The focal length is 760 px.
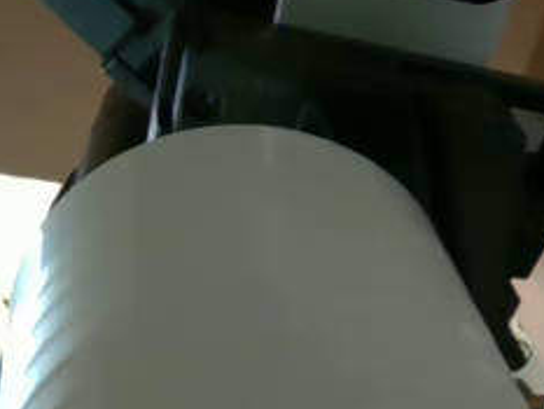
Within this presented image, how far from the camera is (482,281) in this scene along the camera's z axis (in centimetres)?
13.0

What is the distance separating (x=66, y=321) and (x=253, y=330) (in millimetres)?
22

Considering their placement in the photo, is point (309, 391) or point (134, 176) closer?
point (309, 391)

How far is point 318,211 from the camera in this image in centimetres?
9.2

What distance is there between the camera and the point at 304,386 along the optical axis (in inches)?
2.61

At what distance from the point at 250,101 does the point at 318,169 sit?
0.053 metres

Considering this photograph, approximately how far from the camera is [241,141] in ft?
0.333

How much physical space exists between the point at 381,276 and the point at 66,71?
792 millimetres

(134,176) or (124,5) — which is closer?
(134,176)

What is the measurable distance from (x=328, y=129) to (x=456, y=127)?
1.04 inches

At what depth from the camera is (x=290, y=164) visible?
9.9cm

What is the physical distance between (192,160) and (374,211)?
24 mm

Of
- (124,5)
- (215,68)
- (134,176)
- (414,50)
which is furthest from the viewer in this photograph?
(124,5)

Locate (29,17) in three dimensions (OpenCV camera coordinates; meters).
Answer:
(-0.252, -0.193, 0.800)

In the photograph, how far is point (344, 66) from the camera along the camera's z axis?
5.98 inches

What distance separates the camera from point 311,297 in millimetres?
78

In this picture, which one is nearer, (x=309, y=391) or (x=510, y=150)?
(x=309, y=391)

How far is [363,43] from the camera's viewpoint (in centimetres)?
16.7

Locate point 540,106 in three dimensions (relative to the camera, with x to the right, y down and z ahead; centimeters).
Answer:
(6.3, -2.3, 18.1)

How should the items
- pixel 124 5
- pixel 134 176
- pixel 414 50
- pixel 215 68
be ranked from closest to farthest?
pixel 134 176, pixel 215 68, pixel 414 50, pixel 124 5

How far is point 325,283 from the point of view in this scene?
8.0cm

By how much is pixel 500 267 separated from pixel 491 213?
1.1 cm

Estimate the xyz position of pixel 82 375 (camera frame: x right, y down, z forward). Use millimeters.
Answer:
(-19, 17, 73)
